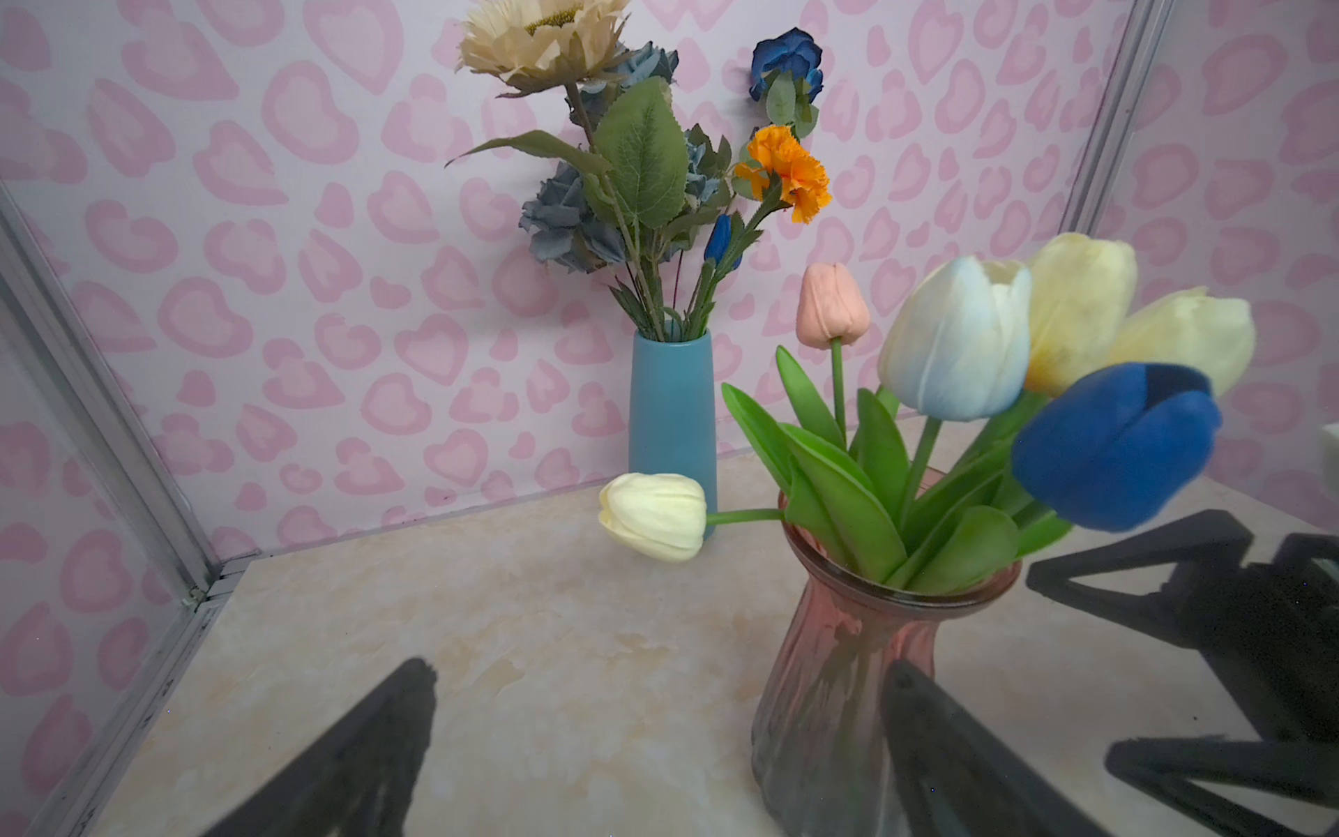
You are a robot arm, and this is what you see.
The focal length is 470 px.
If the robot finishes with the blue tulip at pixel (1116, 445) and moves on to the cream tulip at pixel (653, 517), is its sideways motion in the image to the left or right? Left
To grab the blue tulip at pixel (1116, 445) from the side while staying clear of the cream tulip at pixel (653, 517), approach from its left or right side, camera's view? Right
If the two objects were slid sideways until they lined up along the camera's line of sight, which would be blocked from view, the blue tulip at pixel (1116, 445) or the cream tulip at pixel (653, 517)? The cream tulip
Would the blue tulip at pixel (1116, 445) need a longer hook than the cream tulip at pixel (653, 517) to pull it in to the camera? No
